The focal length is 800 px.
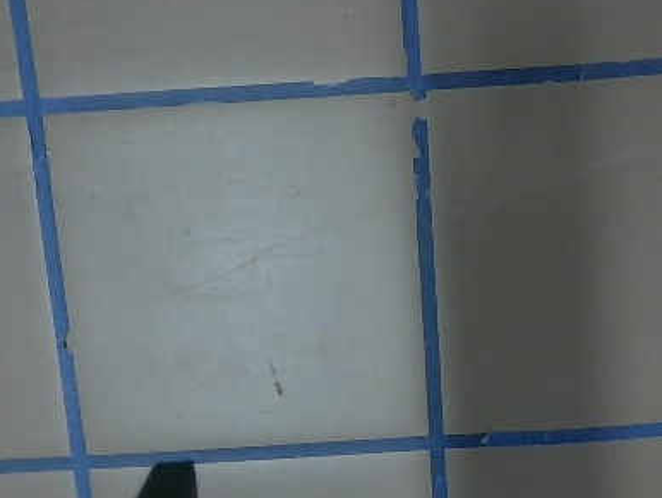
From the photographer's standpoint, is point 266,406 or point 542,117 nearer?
point 542,117

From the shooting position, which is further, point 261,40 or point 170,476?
point 261,40

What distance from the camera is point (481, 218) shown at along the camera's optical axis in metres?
0.50

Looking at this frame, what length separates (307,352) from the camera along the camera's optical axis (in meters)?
0.53

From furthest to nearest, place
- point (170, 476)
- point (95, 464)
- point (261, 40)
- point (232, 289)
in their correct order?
point (95, 464) > point (232, 289) > point (261, 40) > point (170, 476)

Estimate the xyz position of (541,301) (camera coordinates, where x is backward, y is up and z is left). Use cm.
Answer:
(-51.3, -3.4, -13.6)

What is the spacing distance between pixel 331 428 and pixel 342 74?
234mm

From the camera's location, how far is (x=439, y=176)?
49.8 cm

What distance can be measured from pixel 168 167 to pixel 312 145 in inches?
3.65

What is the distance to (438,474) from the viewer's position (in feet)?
1.79

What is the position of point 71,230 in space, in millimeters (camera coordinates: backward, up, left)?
(-523, 12, 167)

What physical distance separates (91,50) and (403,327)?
0.26 metres

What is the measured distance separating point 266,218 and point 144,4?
152 mm

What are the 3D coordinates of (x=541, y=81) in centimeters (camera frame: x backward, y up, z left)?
(-48.0, 10.3, -13.0)

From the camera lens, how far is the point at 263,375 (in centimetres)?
53.8

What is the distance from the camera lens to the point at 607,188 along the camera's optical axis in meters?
0.49

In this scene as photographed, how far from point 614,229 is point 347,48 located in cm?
20.4

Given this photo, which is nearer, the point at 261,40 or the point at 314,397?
the point at 261,40

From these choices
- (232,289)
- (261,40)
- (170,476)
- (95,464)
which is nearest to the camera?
(170,476)

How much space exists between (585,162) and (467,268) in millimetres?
101

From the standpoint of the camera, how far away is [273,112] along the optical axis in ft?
1.62

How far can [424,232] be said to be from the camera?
0.51 metres

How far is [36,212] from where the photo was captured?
52.1cm
